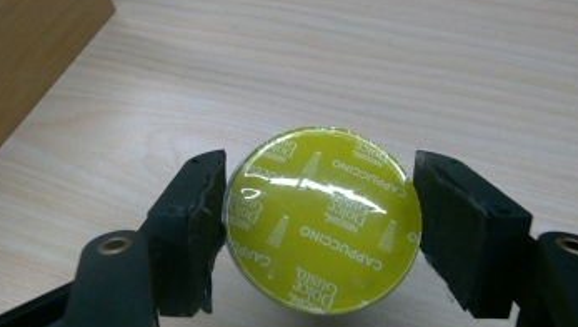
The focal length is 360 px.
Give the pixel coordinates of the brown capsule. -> I don't see any brown capsule in this image.
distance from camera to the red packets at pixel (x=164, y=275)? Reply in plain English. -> I can't tell, because I don't see any red packets.
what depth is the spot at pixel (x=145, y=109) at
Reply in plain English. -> The spot at pixel (x=145, y=109) lies at roughly 7.5 inches from the camera.
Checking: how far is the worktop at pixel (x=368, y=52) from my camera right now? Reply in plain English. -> The worktop at pixel (x=368, y=52) appears at a camera distance of 8.2 inches.
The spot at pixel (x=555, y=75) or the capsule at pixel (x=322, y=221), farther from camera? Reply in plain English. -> Comparing how far the spot at pixel (x=555, y=75) and the capsule at pixel (x=322, y=221) are from the camera, the farther is the spot at pixel (x=555, y=75).
